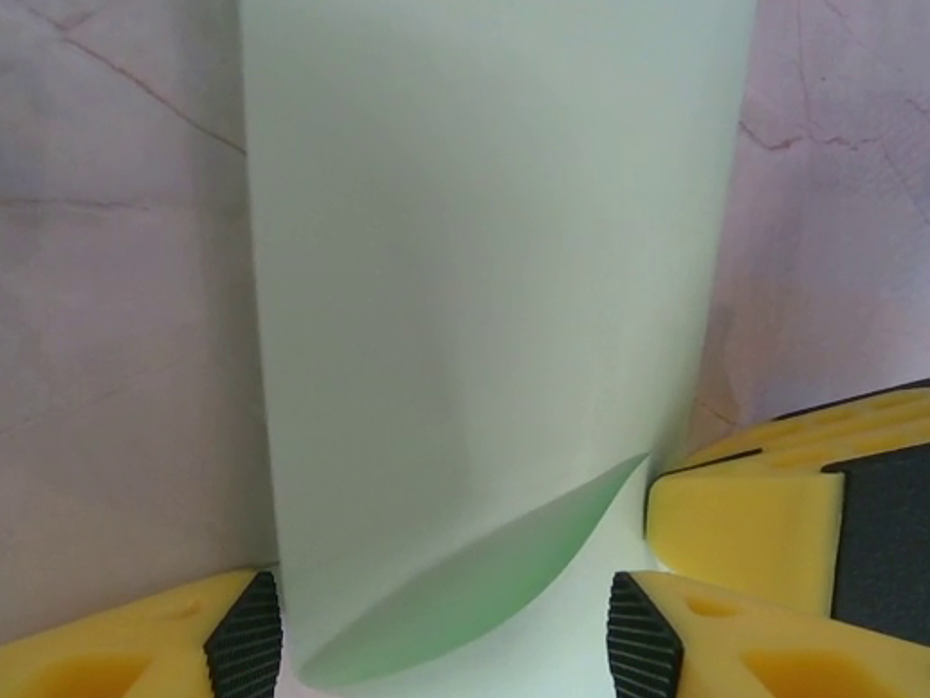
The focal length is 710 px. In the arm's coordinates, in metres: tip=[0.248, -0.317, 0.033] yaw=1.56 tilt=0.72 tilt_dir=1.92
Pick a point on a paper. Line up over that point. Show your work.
Paper: at (492, 92)
Going straight down, the gripper lands at: (376, 560)
Offset right in the image ≈ 0.021 m
Offset up in the image ≈ 0.066 m
Image right, in the arm's axes = (cos(yaw), sin(yaw)) = (cos(1.56), sin(1.56)) = (0.011, 1.000)
Image up, in the arm's axes = (-sin(yaw), cos(yaw)) = (-1.000, 0.011)
Move = offset right × image right + offset up × image up = 0.021 × (0.011, 1.000) + 0.066 × (-1.000, 0.011) = (-0.066, 0.022) m
Goal = tip + move = (0.248, -0.317) + (-0.066, 0.022) = (0.182, -0.295) m
Length of the move = √((-0.066)² + 0.022²) = 0.070 m
Lined up already (within 0.02 m)? 0.070 ≥ 0.02, so no
